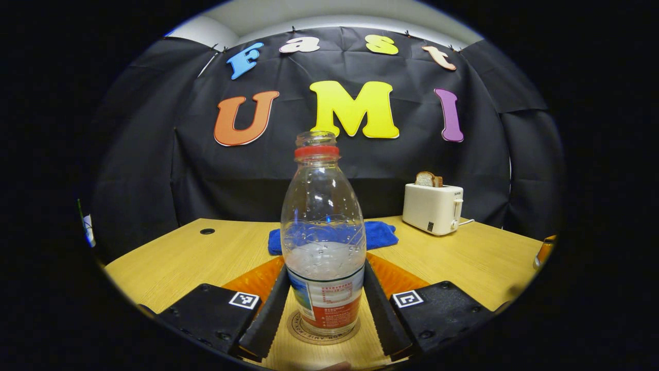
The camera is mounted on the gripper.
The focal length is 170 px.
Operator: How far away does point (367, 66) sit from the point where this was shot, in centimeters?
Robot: 56cm
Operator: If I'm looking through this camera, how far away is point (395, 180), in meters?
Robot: 0.59m
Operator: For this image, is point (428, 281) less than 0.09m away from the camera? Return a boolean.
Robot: false
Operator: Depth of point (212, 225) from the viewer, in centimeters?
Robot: 46cm
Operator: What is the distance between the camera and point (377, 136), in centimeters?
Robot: 57cm
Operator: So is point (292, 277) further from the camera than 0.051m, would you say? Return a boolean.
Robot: true
